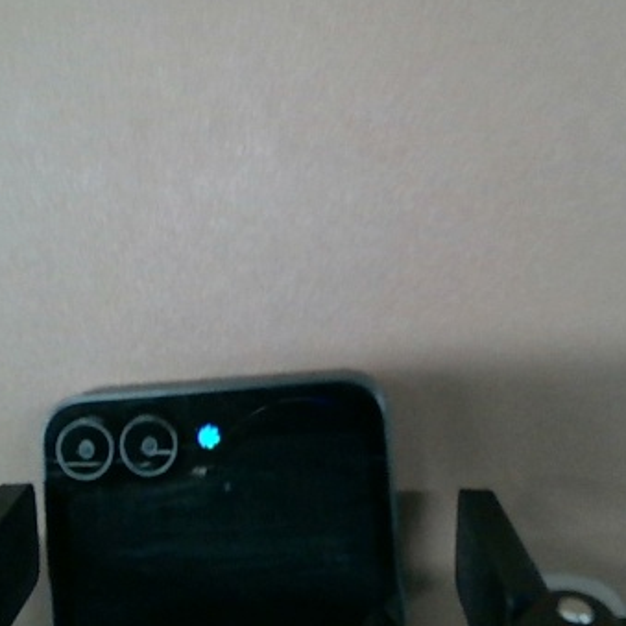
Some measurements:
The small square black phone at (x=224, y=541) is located 1.0 in from the end effector's fingertips.
